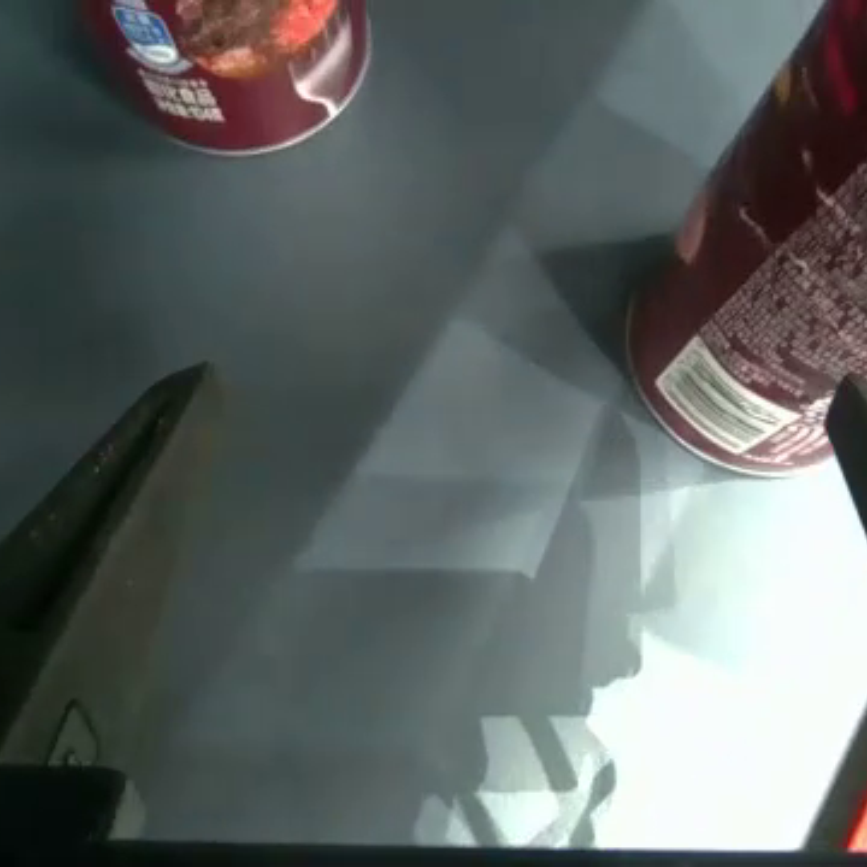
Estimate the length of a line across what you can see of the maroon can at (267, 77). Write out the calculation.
Actual size ≈ 5.6 cm
Edges: (124, 77), (362, 77)
Size in the image = 362 − 124 = 238 px
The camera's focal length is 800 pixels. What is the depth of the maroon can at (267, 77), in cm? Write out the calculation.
Depth = focal length × actual size / size in the image = 800 × 5.6 / 238 = 18.8 cm
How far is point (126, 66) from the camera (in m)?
0.177
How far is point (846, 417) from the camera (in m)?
0.121
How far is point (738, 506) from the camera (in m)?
0.190
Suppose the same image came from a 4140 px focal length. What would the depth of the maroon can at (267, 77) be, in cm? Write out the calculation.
Depth = focal length × actual size / size in the image = 4140 × 5.6 / 238 = 97.4 cm
